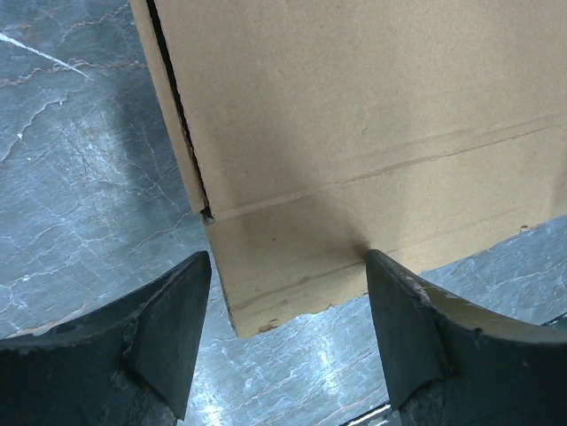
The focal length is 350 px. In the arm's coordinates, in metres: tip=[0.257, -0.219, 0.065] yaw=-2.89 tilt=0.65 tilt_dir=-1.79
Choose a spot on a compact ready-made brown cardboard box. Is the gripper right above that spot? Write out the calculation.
Compact ready-made brown cardboard box: at (339, 128)
Spot straight below the gripper: (283, 257)
Offset right in the picture ≈ 0.017 m
Offset up in the picture ≈ 0.054 m
Picture right, in the arm's axes = (cos(yaw), sin(yaw)) = (cos(-2.89), sin(-2.89)) = (-0.969, -0.249)
Picture up, in the arm's axes = (-sin(yaw), cos(yaw)) = (0.249, -0.969)
Move = offset right × picture right + offset up × picture up = 0.017 × (-0.969, -0.249) + 0.054 × (0.249, -0.969) = (-0.003, -0.057) m
Goal = tip + move = (0.257, -0.219) + (-0.003, -0.057) = (0.254, -0.276) m
Distance to move = √((-0.003)² + (-0.057)²) = 0.057 m
Lined up (within 0.02 m)? 0.057 ≥ 0.02, so no
